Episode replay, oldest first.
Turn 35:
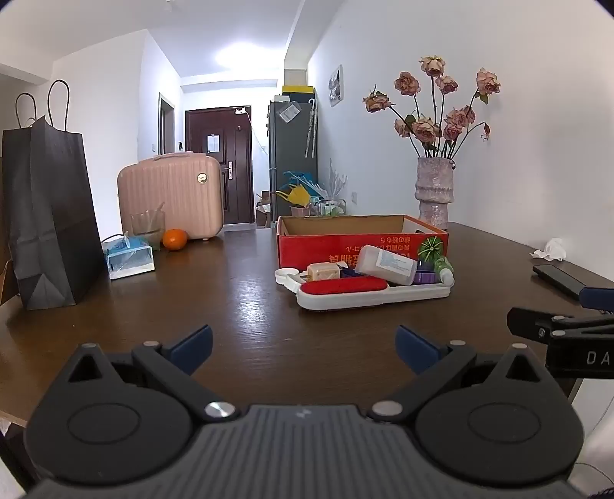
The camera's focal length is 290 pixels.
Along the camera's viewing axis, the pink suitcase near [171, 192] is 0.71m out.
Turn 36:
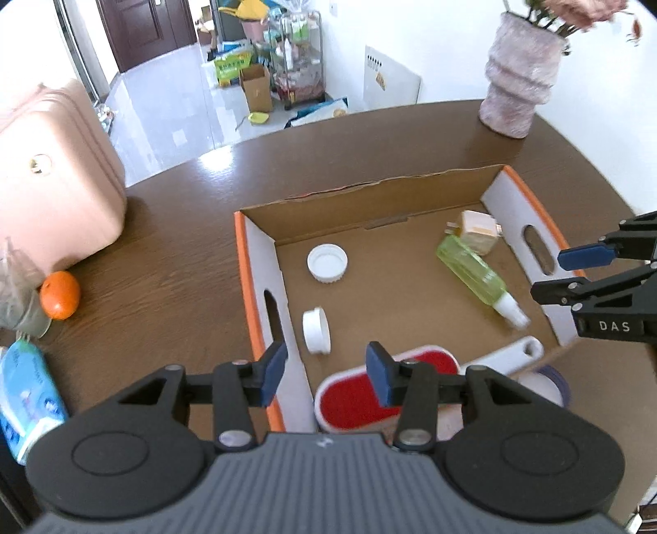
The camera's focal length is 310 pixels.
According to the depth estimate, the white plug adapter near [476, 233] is 0.31m from the camera.
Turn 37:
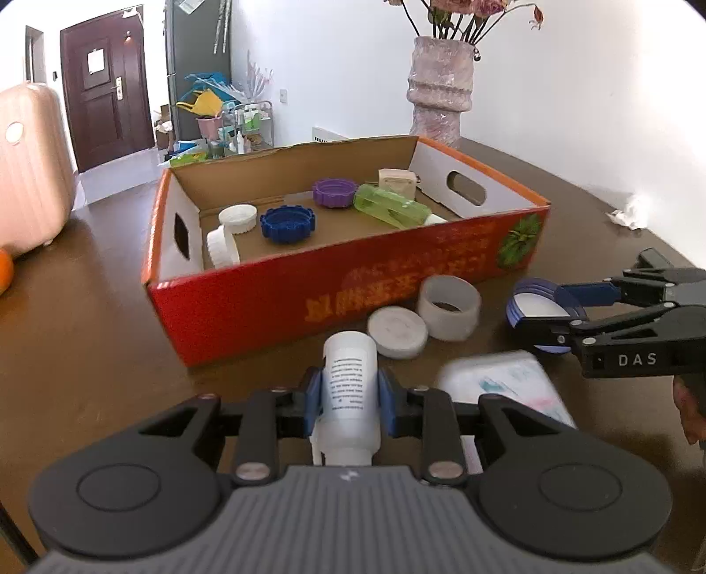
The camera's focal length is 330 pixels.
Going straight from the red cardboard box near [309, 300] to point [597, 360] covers 0.17m.
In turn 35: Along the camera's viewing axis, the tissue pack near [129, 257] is 0.50m out.
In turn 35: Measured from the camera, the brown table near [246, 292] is 0.45m away.
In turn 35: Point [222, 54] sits 3.24m from the camera.
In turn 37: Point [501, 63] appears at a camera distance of 0.58m.
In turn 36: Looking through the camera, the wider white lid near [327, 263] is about 0.32m away.
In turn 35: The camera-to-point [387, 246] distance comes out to 0.50m.
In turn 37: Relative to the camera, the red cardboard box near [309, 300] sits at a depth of 0.20m.
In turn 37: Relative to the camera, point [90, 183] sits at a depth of 2.76m.
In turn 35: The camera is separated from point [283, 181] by 3.27m.
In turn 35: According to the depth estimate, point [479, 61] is 0.72m from the camera.
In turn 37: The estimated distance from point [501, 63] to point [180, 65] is 2.69m.
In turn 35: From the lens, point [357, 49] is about 1.77m away.
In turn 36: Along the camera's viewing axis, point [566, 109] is 0.47m out.
